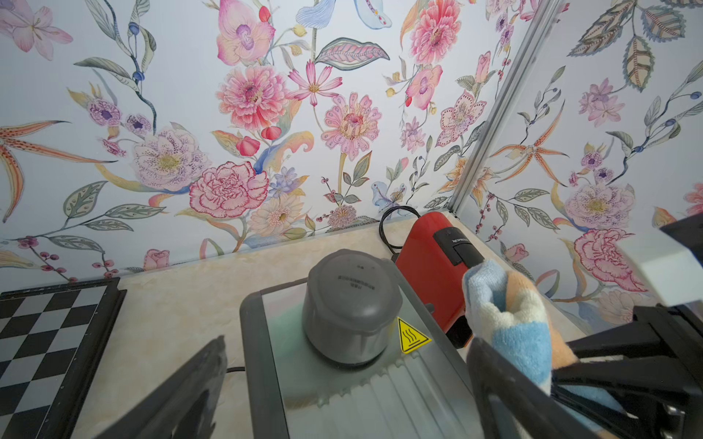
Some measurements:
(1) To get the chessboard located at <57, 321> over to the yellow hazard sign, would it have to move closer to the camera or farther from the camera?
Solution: closer
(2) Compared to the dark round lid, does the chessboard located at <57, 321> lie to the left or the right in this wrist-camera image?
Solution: left
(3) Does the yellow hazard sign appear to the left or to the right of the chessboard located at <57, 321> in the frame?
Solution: right
